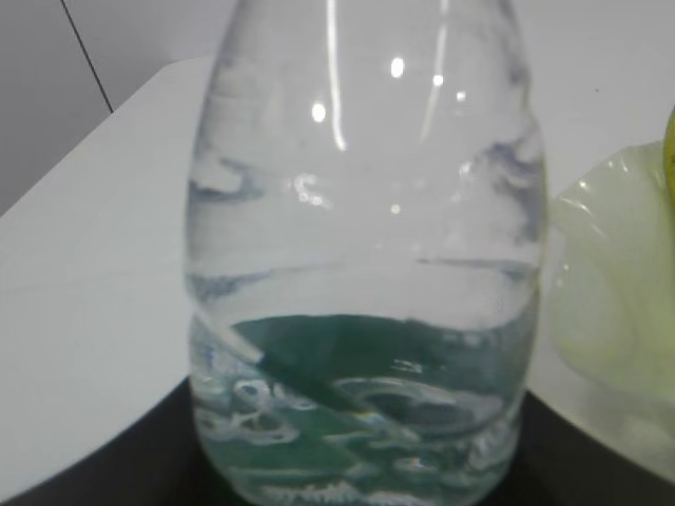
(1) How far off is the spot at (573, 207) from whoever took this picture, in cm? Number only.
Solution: 21.0
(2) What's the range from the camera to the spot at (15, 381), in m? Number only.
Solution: 0.264
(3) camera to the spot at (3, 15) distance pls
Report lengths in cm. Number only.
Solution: 79.8
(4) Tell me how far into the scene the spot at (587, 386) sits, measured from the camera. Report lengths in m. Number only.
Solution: 0.196
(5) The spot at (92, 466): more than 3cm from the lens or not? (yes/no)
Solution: yes
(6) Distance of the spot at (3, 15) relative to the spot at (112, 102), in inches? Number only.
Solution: 7.6
